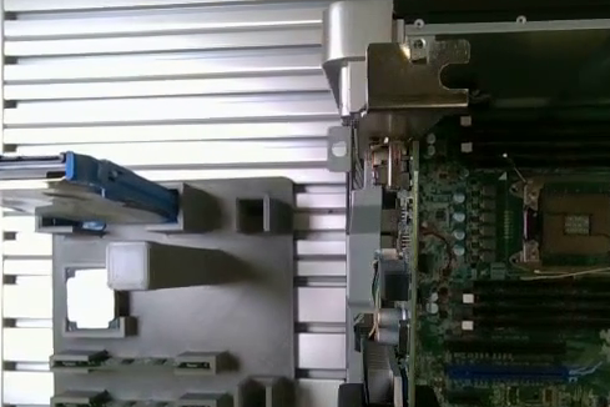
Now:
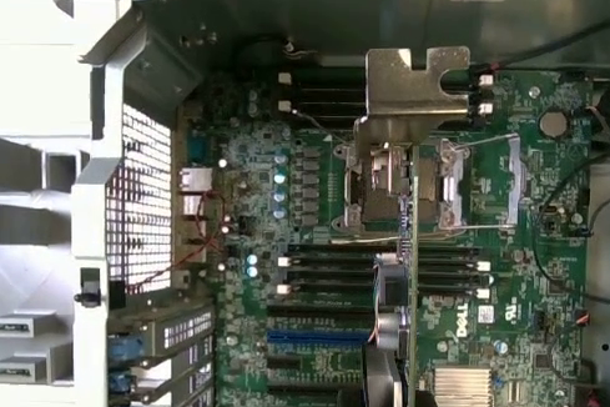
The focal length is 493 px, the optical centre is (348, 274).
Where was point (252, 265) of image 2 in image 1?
[433, 302]
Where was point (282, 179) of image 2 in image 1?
[463, 217]
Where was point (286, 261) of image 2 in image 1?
[471, 298]
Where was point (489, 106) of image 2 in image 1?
out of view
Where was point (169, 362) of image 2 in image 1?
hidden
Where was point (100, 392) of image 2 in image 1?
out of view
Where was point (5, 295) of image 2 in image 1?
[180, 333]
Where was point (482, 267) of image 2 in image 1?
out of view
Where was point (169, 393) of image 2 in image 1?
out of view
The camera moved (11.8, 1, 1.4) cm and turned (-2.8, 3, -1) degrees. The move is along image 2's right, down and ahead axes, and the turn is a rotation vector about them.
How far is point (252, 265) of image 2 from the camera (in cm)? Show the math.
Match in image 1: (433, 302)
Lens distortion: small
With the camera's turn undone = (433, 302) rotated by (2.8, -3, 1) degrees = (406, 279)
Parallax in x = 406 - 252 = 154 px
Pixels from centre = 406 - 348 = 58 px
Depth = (focal length * move right - pixels from centre * move ahead) / parallax = (493 * 11.8 - 58 * 1.4) / 154 = (5817.4 - 81.2) / 154 = 5736.2 / 154 = 37.2 cm
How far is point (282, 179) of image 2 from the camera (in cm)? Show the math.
Match in image 1: (463, 217)
Lens distortion: small
With the camera's turn undone = (463, 217) rotated by (2.8, -3, 1) degrees = (438, 195)
Parallax in x = 438 - 282 = 156 px
Pixels from centre = 438 - 348 = 90 px
Depth = (focal length * move right - pixels from centre * move ahead) / parallax = (493 * 11.8 - 90 * 1.4) / 156 = (5817.4 - 126) / 156 = 5691.4 / 156 = 36.5 cm
